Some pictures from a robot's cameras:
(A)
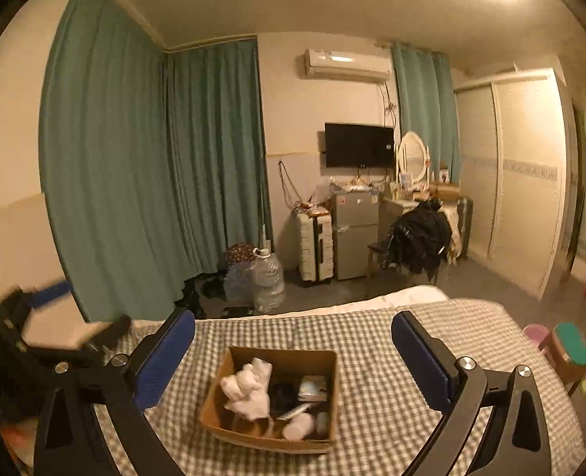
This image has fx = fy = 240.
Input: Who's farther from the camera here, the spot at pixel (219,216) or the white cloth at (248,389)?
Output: The spot at pixel (219,216)
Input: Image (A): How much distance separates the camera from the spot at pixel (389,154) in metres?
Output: 2.20 m
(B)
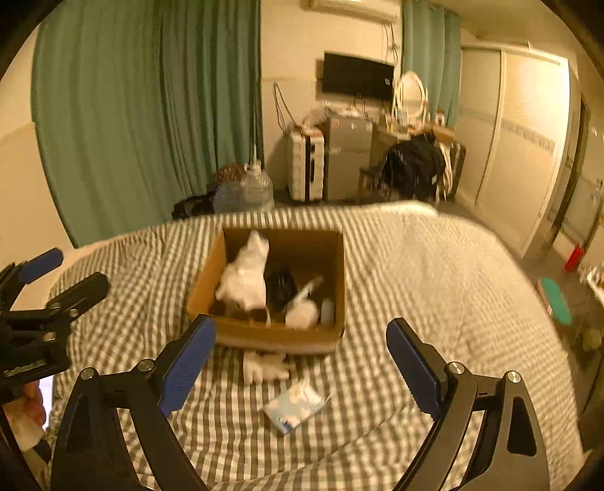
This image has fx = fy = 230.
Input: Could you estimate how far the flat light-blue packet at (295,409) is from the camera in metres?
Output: 0.27 m
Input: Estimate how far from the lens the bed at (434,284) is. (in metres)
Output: 0.46 m
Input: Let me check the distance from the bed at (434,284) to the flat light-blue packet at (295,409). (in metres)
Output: 0.39 m
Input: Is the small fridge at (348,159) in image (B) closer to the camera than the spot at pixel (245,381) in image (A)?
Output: No
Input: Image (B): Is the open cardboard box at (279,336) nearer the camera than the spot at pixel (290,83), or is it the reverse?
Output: The open cardboard box at (279,336)
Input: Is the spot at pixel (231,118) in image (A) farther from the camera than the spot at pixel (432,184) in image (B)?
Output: Yes
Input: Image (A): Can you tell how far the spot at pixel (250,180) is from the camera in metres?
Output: 2.20 m
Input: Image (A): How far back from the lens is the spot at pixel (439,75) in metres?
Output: 1.98 m
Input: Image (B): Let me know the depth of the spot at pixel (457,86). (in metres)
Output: 1.75 m
